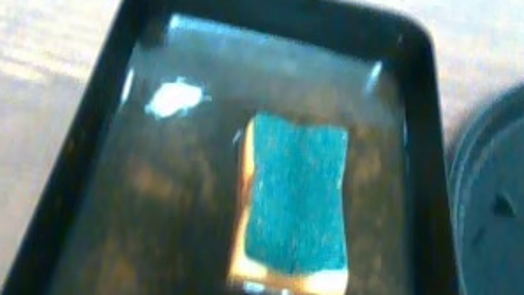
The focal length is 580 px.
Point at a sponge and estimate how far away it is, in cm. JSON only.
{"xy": [290, 242], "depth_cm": 26.0}
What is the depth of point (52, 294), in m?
0.250
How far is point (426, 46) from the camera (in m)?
0.355
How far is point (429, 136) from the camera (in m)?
0.321
